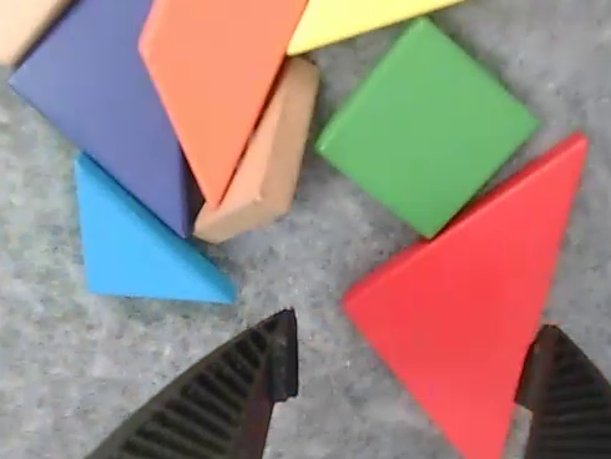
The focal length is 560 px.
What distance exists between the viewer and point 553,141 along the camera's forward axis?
0.132 m

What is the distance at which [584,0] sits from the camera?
0.120 m

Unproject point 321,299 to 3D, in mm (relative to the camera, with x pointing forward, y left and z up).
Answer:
(148, -4, -18)

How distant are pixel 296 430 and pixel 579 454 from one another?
0.303ft

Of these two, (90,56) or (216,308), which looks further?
(216,308)

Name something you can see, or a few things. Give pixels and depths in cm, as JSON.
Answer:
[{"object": "dark blue triangle", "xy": [99, 90], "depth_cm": 12.2}, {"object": "green square", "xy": [427, 124], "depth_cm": 12.3}, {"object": "light blue triangle", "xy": [130, 251], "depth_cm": 13.3}, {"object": "orange parallelogram", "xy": [222, 48], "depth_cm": 11.6}, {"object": "red triangle", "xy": [471, 291], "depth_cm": 14.1}]

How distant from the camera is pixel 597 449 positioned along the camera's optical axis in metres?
0.087

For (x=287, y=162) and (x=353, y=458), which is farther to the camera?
(x=353, y=458)

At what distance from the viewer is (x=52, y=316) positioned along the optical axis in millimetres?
147

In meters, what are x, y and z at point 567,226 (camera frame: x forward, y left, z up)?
(0.141, -0.066, 0.001)

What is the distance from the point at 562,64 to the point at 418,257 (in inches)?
2.14

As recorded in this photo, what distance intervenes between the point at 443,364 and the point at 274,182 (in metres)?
0.070

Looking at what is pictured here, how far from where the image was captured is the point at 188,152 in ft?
0.401

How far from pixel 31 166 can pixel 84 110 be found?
2.2cm

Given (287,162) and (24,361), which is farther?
(24,361)

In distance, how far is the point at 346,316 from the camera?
150mm

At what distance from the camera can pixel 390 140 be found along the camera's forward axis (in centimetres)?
12.4

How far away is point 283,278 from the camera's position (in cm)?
14.5
